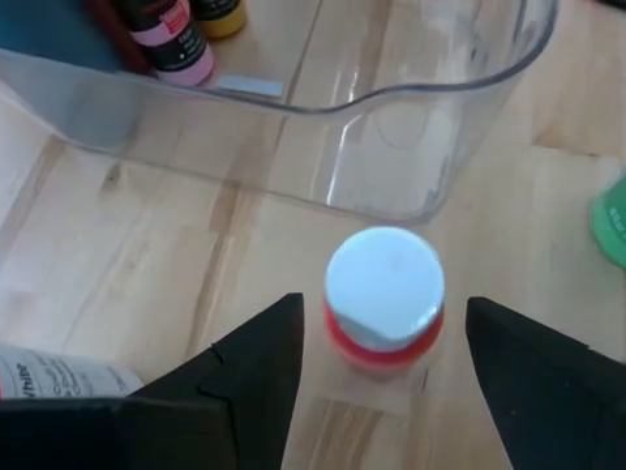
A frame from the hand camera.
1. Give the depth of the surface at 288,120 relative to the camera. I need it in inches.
Around 5.4 inches.
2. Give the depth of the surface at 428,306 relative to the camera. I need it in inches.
Around 3.5 inches.
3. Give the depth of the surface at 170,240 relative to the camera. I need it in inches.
Around 8.5 inches.
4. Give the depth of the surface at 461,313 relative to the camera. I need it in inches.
Around 7.2 inches.
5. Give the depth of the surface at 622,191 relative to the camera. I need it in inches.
Around 6.5 inches.
